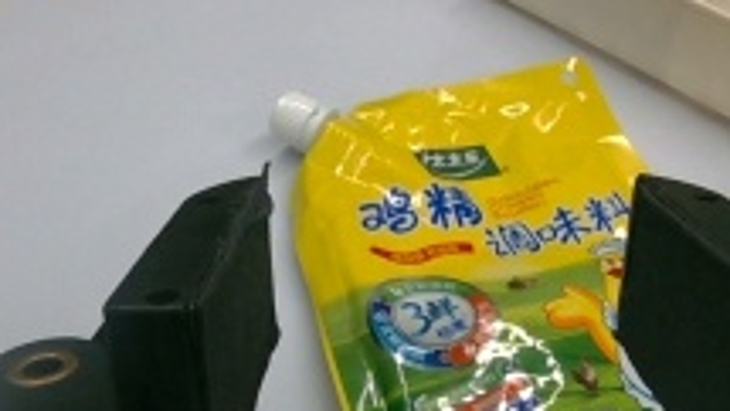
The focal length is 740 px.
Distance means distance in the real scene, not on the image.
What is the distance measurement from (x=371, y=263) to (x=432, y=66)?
14.8 cm

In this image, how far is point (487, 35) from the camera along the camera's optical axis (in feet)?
1.275

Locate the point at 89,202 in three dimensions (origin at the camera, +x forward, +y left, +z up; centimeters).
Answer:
(28.4, 10.3, 0.1)

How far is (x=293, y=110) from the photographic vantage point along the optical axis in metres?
0.296

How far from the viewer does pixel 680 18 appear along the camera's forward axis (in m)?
0.330

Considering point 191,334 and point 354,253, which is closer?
point 191,334

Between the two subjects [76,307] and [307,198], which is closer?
[76,307]

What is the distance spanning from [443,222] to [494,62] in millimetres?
131

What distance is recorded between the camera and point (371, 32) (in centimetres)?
38.3

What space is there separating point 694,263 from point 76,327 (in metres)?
0.206

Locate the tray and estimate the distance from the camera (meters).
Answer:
[704,28], 0.324 meters

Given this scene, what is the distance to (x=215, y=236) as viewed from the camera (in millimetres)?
93

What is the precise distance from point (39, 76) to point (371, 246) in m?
0.182

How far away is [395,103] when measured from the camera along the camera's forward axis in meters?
0.317

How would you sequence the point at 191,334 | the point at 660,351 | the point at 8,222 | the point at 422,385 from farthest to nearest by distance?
the point at 8,222 > the point at 422,385 > the point at 660,351 > the point at 191,334

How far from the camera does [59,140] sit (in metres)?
0.308

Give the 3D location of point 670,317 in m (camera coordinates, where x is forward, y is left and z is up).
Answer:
(0.095, -0.041, -0.015)

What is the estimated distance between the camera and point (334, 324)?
0.769ft
